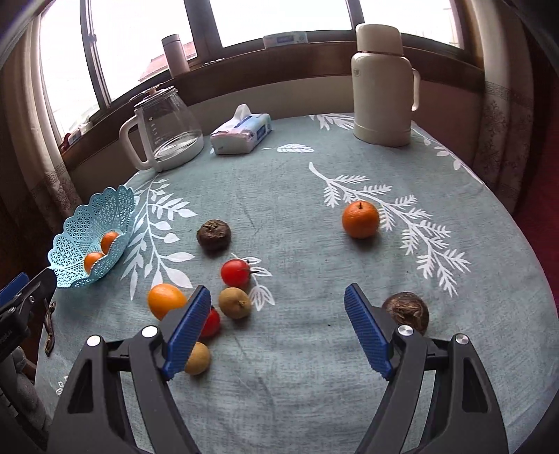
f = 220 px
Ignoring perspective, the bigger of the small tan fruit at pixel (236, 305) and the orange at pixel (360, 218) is the orange.
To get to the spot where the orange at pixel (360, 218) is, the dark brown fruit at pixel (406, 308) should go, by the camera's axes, 13 mm left, 67 mm up and 69 mm forward.
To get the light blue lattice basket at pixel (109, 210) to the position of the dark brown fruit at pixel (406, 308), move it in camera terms 414 mm right, 94 mm down and 191 mm back.
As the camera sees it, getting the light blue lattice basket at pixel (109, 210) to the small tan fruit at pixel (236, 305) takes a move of 288 mm right, 99 mm down and 153 mm back.
